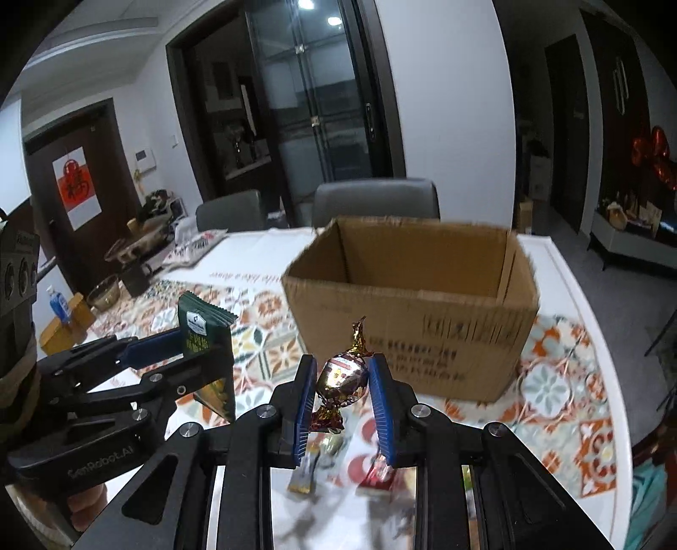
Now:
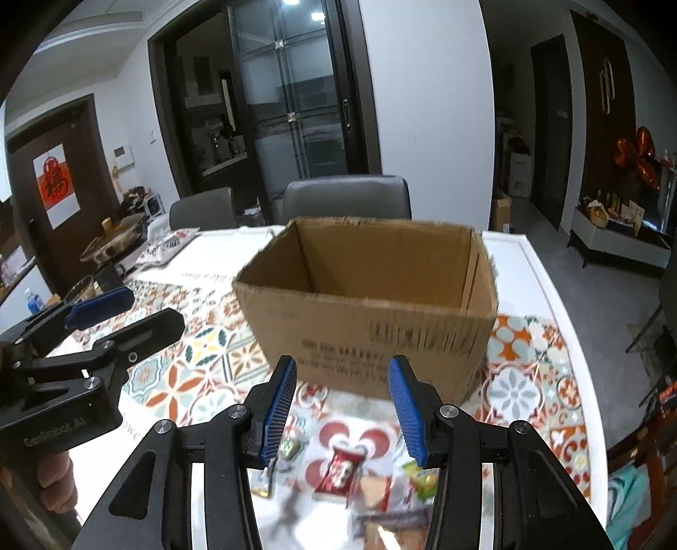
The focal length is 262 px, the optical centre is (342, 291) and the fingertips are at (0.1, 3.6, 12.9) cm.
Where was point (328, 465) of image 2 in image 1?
[372, 460]
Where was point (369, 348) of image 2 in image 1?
[418, 341]
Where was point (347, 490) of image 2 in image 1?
[390, 485]
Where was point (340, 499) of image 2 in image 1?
[385, 494]
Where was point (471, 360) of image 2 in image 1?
[512, 353]
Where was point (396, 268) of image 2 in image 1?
[435, 267]
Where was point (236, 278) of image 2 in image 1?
[283, 274]
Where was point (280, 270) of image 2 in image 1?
[324, 267]
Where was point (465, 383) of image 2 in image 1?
[504, 377]
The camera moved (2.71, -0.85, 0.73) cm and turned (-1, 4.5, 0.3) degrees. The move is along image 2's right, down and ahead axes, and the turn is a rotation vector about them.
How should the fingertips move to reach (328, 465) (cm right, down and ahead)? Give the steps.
In image 1: (372, 460)
Lens distortion: too large to triangulate
Estimated depth ≈ 22.6 cm
Right of the camera ≈ -1.4 cm
Down from the camera ≈ 17.9 cm
From the fingertips = (right, down, depth) - fingertips = (-1.4, 17.9, 22.6) - (0.1, 3.6, 12.9) = (-1.5, 14.3, 9.7) cm
Would the fingertips close on that exact spot? no
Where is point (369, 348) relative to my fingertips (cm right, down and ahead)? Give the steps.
In image 1: (418, 341)
Lens distortion: too large to triangulate
Estimated depth ≈ 21.7 cm
Right of the camera = (x - centre x) * depth / focal length = (369 - 342) * 21.7 / 262 = 2.2 cm
Down from the camera = (y - centre y) * depth / focal length = (348 - 291) * 21.7 / 262 = 4.7 cm
From the fingertips = (right, down, depth) - fingertips = (2.2, 4.7, 21.7) - (0.1, 3.6, 12.9) = (2.1, 1.1, 8.8) cm
Would the fingertips close on that exact spot? no
